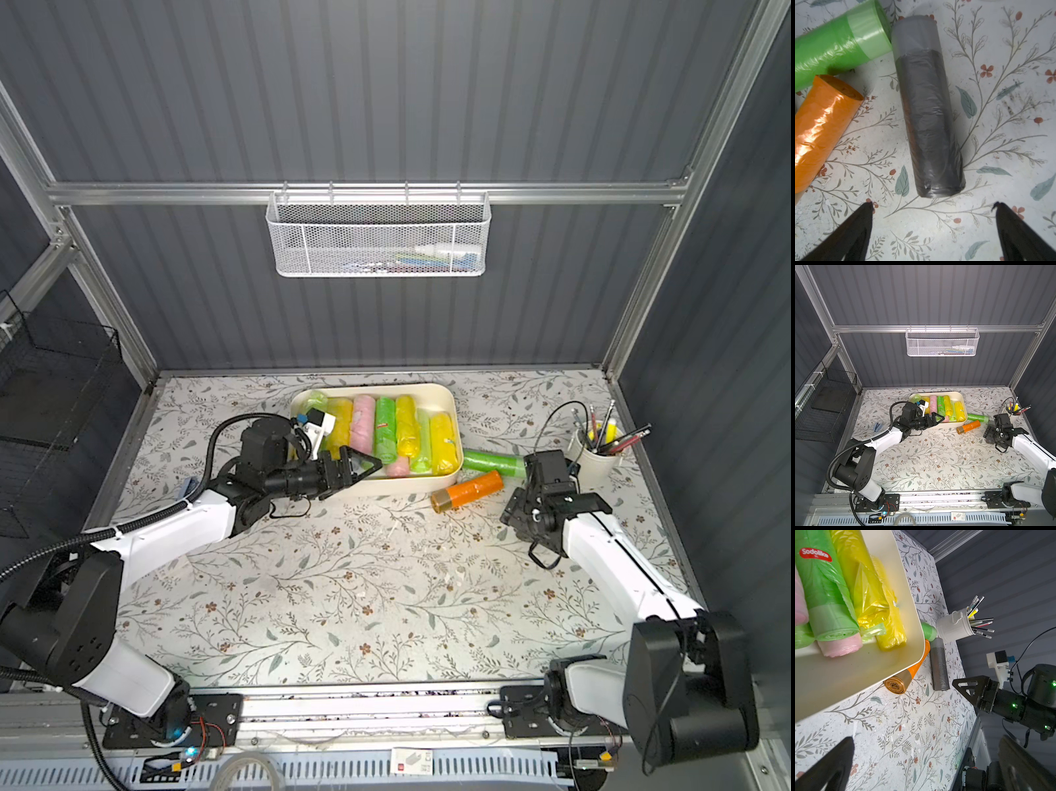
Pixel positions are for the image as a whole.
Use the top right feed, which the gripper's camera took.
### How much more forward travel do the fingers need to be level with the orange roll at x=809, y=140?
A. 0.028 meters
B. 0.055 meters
B. 0.055 meters

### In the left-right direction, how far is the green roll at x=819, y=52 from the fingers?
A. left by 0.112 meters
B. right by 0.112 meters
A. left by 0.112 meters

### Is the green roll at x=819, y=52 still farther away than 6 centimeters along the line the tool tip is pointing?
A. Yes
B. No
A. Yes

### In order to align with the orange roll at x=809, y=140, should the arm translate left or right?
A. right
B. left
B. left

